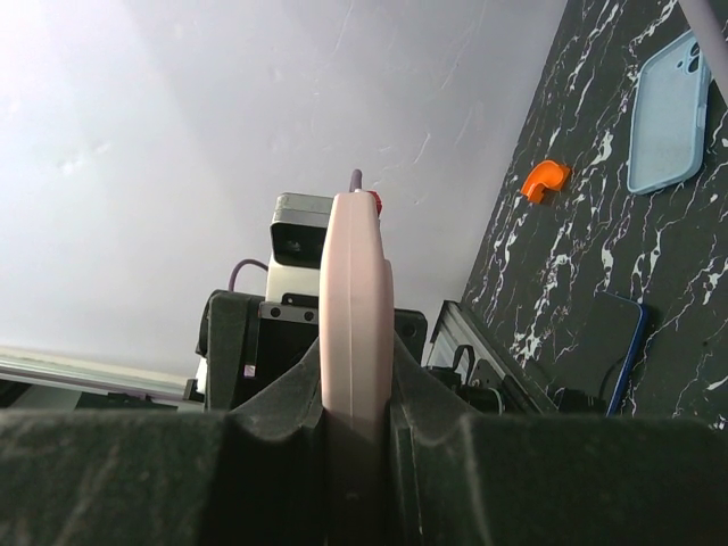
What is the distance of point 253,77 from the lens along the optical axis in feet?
2.353

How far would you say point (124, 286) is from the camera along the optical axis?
2.662ft

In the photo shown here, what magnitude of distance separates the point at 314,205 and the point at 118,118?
64.0 cm

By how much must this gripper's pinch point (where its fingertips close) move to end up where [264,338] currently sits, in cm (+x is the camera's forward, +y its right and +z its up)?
(12.0, -5.9, -1.7)

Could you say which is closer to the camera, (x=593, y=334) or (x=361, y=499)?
(x=361, y=499)

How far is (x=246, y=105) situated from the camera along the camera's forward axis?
2.394 feet

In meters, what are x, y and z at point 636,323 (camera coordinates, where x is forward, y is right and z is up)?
(0.408, 0.251, -0.042)

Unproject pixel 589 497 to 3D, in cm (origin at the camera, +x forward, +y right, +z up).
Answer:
(3.1, 1.6, -1.5)

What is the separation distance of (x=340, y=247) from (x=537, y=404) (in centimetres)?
52.5

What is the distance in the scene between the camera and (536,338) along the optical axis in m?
0.574

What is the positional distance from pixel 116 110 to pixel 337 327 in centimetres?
79.4

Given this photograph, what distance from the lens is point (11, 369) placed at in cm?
80.6

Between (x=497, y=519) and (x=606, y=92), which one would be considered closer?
(x=497, y=519)

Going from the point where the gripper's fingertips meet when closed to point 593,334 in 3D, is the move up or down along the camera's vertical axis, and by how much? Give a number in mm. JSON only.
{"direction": "down", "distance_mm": 41}

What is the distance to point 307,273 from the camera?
0.895 ft

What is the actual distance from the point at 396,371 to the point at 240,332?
160 mm

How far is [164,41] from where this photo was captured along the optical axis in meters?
0.687

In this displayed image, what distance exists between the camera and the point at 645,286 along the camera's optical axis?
0.420 m

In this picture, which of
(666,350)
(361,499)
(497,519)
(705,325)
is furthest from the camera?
(666,350)

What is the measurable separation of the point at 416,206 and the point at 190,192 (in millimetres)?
399

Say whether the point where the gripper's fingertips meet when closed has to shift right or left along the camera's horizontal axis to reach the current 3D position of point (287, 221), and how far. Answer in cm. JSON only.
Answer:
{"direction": "left", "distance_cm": 4.0}

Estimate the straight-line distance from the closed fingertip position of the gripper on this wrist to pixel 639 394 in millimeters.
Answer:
365

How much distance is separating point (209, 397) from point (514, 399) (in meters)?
0.466

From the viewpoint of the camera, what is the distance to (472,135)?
0.782 metres

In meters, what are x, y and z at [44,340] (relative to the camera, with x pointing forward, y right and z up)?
(0.831, -0.603, -0.119)

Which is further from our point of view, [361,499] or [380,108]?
[380,108]

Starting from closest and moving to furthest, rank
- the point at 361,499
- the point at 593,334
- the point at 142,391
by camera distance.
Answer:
the point at 361,499
the point at 593,334
the point at 142,391
